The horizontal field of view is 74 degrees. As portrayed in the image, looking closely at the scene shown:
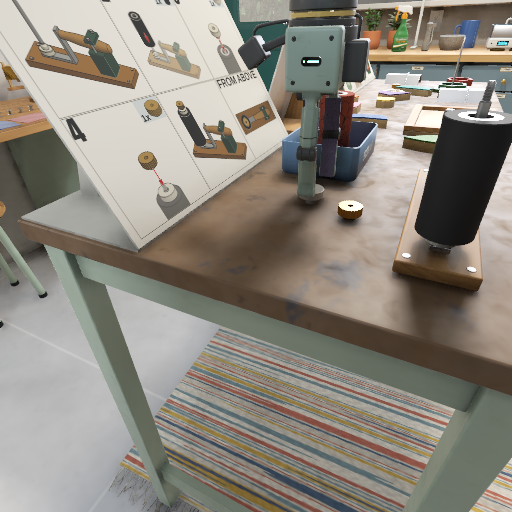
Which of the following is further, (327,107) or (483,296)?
(327,107)

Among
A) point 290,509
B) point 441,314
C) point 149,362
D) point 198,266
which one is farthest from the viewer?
point 149,362

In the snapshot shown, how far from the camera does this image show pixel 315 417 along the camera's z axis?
1.073m

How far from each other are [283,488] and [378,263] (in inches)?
33.47

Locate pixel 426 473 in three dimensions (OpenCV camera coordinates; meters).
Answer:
(0.190, 0.242, 0.380)

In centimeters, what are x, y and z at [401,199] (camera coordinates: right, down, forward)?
(18.7, -7.2, 43.8)

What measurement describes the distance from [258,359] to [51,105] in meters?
1.102

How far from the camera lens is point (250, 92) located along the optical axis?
583 mm

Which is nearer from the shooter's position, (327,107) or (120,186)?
(120,186)

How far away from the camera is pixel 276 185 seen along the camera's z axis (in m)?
0.488

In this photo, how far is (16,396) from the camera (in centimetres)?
117.3

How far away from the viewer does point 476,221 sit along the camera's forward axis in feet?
0.923

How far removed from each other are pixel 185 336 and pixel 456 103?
1187mm

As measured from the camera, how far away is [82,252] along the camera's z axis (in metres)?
0.394

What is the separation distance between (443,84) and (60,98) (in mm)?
1128

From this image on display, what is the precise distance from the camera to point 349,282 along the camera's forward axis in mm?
304

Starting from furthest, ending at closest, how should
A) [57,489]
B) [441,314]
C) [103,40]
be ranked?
[57,489] → [103,40] → [441,314]

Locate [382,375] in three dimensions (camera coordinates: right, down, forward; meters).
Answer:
(0.115, 0.109, 0.312)

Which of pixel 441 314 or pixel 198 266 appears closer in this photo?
pixel 441 314

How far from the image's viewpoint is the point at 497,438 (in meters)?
0.276

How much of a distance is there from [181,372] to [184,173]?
980 millimetres

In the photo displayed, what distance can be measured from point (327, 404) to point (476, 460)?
864 millimetres

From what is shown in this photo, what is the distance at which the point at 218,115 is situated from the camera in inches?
19.71
